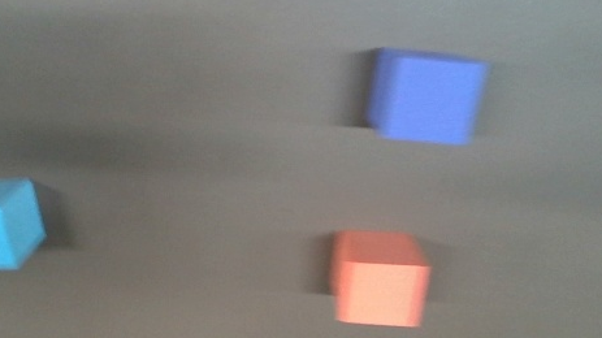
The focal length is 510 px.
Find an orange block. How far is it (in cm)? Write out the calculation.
Pixel: (379, 268)
Opposite edges: (379, 324), (382, 231)
Size in pixels = √((382 − 379)² + (324 − 231)²) = 93 px
True size ≈ 8.2 cm
Depth = focal length × true size / size in pixels = 510 × 8.2 / 93 = 45.0 cm
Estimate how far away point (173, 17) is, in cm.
41.0
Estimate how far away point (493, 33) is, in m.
0.394
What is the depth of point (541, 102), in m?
0.410
